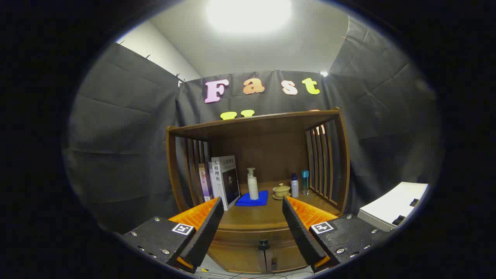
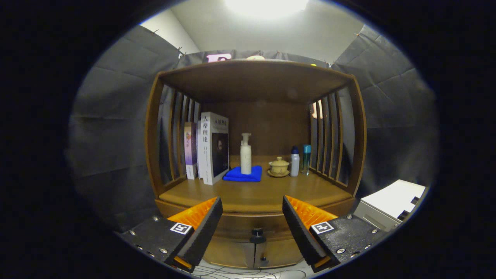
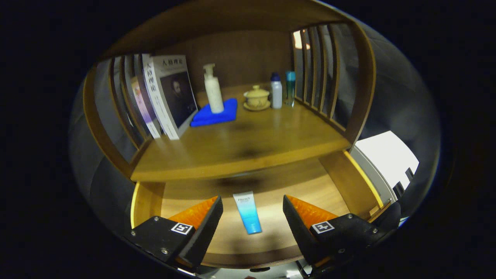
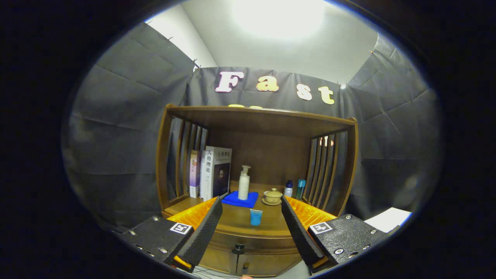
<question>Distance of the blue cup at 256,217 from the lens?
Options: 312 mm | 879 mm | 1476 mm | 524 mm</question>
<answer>312 mm</answer>
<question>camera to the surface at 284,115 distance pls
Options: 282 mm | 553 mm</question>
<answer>282 mm</answer>
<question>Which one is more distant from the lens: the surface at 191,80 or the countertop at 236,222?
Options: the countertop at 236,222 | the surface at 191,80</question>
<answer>the surface at 191,80</answer>
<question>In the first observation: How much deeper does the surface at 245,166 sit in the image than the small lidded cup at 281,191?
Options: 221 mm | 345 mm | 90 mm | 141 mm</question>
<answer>141 mm</answer>
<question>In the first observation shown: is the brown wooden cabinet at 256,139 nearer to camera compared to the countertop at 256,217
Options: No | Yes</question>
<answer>No</answer>
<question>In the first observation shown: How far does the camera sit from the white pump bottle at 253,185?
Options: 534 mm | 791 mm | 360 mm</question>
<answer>534 mm</answer>
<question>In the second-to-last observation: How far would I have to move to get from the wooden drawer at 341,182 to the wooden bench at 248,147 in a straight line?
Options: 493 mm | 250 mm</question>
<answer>250 mm</answer>
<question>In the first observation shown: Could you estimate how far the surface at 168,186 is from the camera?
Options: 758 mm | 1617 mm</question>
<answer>758 mm</answer>
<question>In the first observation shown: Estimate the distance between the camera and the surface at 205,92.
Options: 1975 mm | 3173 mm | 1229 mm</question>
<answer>1229 mm</answer>
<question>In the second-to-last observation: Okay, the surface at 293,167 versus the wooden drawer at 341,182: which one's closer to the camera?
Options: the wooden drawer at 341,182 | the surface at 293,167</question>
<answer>the wooden drawer at 341,182</answer>
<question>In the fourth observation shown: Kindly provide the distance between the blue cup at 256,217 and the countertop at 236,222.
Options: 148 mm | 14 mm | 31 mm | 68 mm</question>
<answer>68 mm</answer>
